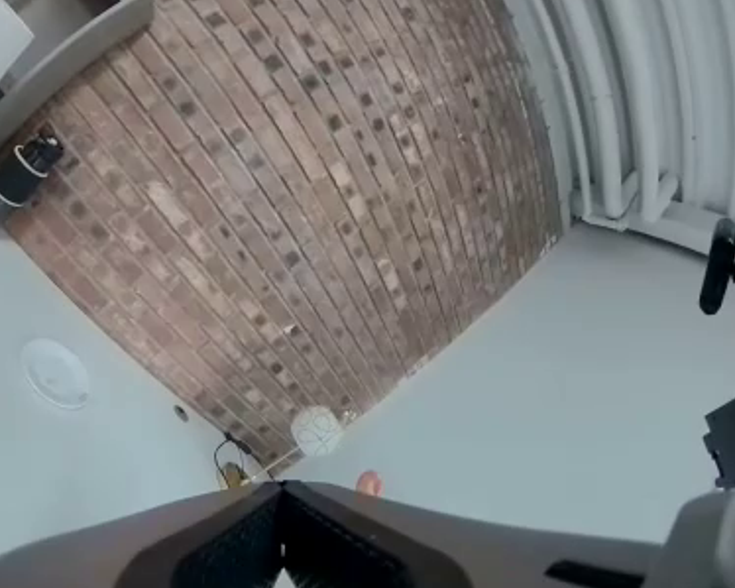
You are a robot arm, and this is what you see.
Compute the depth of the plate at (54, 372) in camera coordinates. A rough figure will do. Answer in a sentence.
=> The scene depth at the plate at (54, 372) is 310 millimeters.
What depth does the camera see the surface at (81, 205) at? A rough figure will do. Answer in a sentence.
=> The distance between the lens and the surface at (81, 205) is 462 millimeters.
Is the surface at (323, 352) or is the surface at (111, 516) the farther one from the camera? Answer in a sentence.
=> Of the surface at (323, 352) and the surface at (111, 516), the more distant from the viewpoint is the surface at (323, 352).
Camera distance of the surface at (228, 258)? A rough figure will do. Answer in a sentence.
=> The estimated depth of the surface at (228, 258) from the camera is 690 millimeters.
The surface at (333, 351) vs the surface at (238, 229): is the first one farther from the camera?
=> Yes
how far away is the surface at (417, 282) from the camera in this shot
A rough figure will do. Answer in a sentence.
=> Seen from the camera, the surface at (417, 282) lies at a depth of 1061 millimeters.
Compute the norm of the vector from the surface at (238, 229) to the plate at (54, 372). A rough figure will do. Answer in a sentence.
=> The surface at (238, 229) and the plate at (54, 372) are 518 millimeters apart.
